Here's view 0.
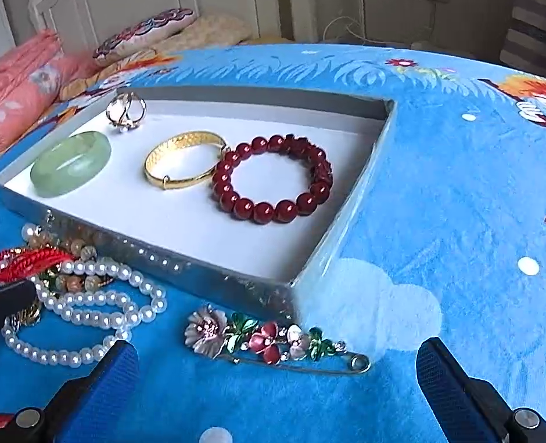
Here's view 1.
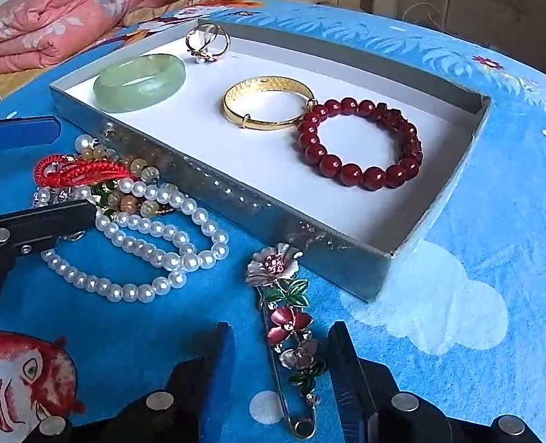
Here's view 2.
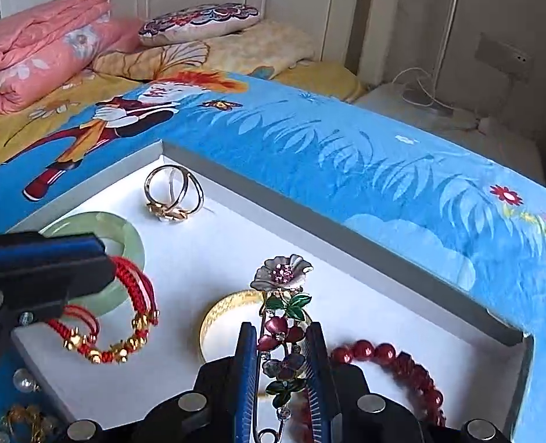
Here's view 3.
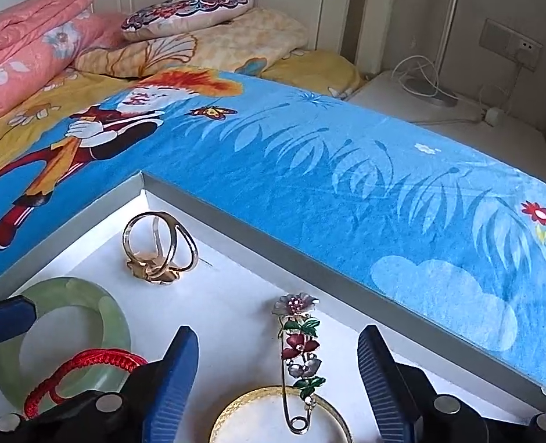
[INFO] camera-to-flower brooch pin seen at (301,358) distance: 153 mm
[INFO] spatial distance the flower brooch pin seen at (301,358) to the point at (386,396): 75 mm
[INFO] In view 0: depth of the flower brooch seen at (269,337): 136 mm
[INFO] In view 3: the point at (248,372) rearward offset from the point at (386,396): 75 mm
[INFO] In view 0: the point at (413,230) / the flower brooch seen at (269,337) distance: 97 mm
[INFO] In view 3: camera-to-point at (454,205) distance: 262 mm
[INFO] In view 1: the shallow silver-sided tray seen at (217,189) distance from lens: 157 mm
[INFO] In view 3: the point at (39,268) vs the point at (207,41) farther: the point at (207,41)
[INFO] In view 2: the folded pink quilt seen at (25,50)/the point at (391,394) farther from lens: the folded pink quilt seen at (25,50)
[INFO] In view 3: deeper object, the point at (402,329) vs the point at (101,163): the point at (101,163)
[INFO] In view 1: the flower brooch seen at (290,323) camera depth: 127 mm
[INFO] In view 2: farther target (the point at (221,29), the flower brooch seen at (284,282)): the point at (221,29)
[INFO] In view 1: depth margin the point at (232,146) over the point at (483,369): 95 mm
